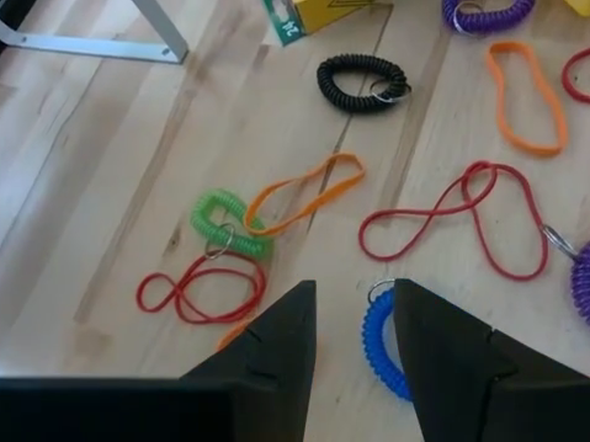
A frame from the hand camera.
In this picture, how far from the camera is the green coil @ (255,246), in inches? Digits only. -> 9.0
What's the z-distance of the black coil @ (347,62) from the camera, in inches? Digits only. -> 10.0
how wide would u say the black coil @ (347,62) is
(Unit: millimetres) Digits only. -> 55
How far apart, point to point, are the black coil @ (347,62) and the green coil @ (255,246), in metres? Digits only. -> 0.131
